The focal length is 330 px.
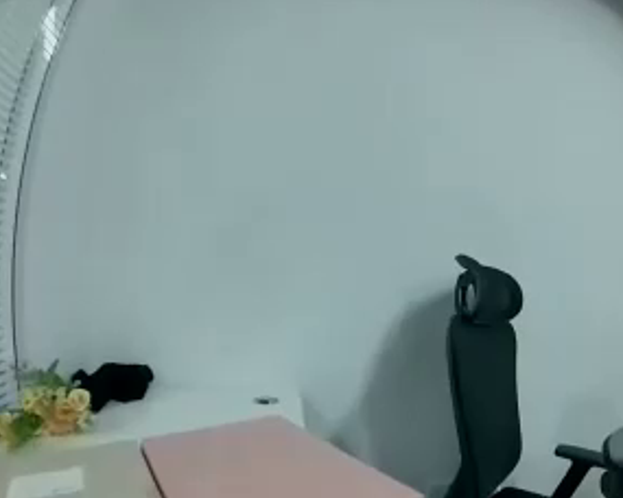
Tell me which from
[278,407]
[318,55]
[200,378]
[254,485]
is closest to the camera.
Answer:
[254,485]

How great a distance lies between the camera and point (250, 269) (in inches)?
35.84

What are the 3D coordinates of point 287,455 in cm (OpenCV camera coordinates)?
(-3.8, 26.0, 36.7)

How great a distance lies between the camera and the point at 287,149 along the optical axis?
3.174ft

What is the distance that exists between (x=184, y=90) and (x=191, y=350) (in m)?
0.741

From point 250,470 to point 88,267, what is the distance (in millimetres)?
805

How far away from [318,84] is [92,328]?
94.3 centimetres

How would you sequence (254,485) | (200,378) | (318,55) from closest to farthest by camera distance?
1. (254,485)
2. (200,378)
3. (318,55)

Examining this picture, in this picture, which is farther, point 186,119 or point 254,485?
point 186,119

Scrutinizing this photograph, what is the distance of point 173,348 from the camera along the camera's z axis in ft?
2.836

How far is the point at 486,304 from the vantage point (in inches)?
26.86

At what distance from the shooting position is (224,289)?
0.897 m

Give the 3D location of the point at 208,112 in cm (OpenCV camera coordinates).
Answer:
(-29.0, -39.5, 96.3)

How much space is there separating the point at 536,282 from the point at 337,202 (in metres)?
0.731

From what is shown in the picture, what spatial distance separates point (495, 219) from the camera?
3.298 ft

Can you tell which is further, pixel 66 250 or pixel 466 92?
pixel 466 92

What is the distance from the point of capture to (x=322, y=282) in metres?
0.924

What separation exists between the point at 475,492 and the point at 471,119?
1108 mm

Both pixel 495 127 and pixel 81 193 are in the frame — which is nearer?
pixel 81 193

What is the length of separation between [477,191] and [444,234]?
0.639 feet

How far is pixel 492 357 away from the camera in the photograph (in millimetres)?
743

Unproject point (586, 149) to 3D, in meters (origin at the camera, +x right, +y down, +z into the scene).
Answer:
(1.057, -0.477, 1.099)

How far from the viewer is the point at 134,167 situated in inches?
36.31
